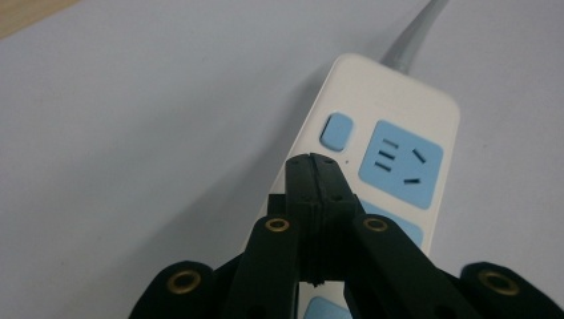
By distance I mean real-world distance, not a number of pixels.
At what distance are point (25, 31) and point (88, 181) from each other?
106 millimetres

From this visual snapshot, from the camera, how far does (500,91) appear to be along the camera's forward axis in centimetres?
19.4

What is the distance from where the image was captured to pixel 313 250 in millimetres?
80

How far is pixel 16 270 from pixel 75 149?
0.058 m

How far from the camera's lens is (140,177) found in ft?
0.476

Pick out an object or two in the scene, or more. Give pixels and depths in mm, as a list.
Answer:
- power strip (399, 113): 141 mm

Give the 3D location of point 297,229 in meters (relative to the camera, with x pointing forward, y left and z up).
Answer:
(0.070, -0.004, -0.017)

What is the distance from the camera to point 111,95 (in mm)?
160

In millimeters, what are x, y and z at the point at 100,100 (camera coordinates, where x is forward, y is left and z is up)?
(158, 100, 33)

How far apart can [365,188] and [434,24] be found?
0.523 feet

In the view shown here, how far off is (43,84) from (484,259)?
256mm

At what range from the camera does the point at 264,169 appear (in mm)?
154

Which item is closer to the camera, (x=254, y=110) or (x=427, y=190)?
(x=427, y=190)

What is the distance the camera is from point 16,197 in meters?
0.135

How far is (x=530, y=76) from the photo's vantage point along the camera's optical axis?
7.95 inches

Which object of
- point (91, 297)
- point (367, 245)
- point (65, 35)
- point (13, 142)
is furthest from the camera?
point (65, 35)

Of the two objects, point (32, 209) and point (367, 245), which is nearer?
point (367, 245)

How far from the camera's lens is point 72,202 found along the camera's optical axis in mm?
137
